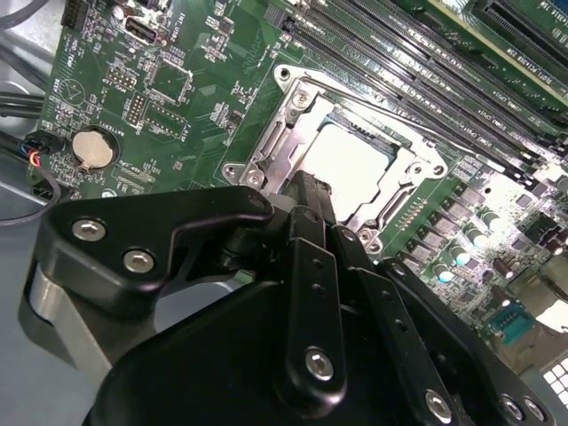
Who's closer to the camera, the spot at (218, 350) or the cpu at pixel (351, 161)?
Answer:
the spot at (218, 350)
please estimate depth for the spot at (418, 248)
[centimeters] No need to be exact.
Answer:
20 cm
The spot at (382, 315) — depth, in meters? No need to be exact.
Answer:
0.08 m
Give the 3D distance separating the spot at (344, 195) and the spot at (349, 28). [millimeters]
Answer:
80 mm
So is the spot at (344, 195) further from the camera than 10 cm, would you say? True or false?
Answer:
true
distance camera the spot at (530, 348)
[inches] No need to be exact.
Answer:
9 in
